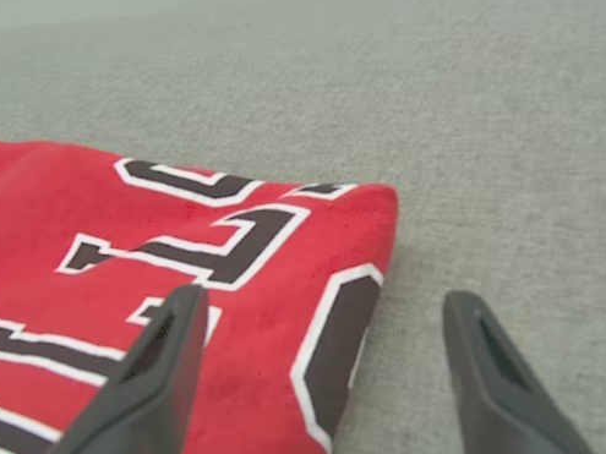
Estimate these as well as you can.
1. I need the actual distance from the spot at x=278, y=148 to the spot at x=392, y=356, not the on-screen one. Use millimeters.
108 mm.
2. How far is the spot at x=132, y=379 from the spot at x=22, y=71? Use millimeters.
363 mm.
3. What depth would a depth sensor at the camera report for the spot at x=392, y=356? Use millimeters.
148 mm.
